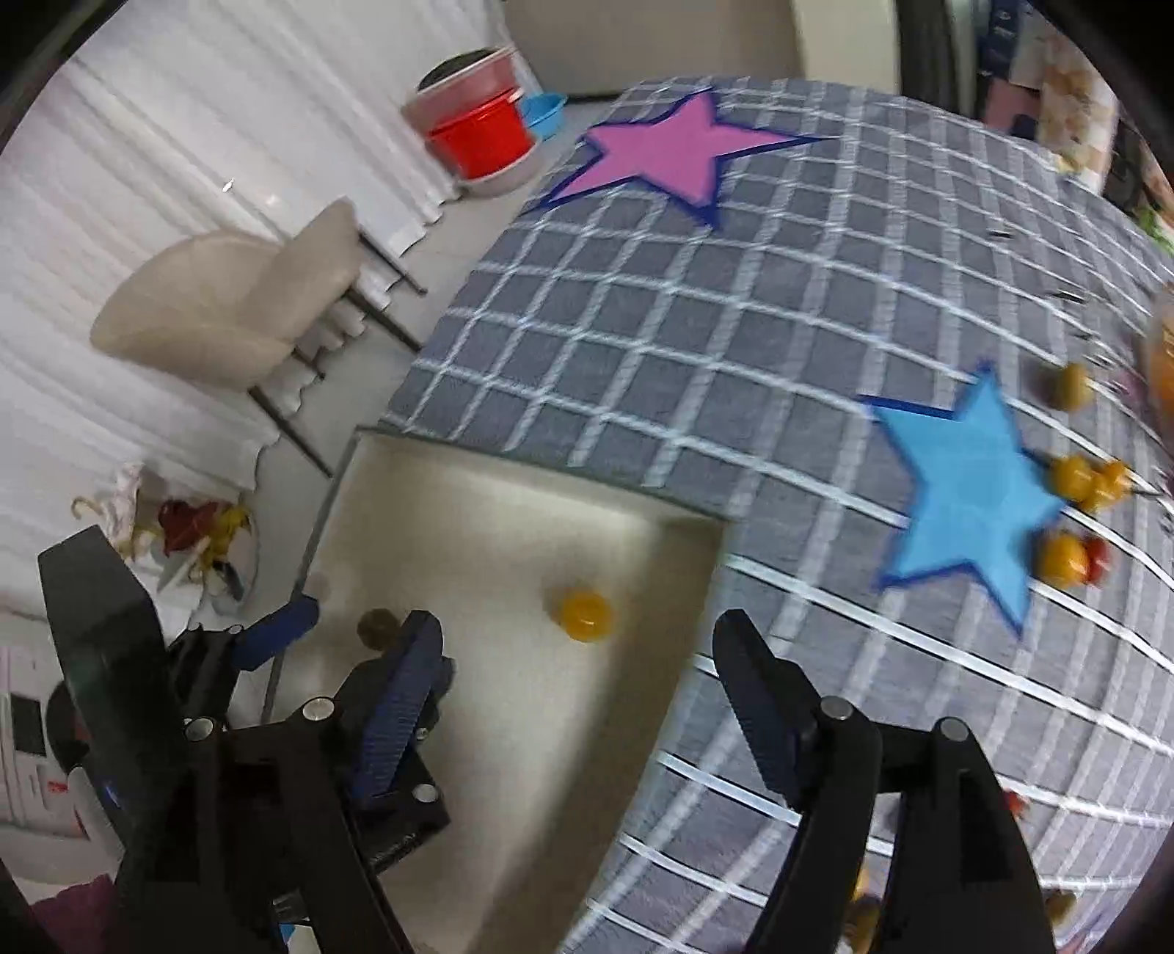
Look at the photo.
How much is the width of the yellow fruit? Looks like 2.4 cm.
Work out how far the yellow fruit is from the camera's viewpoint. Estimated at 17.5 cm.
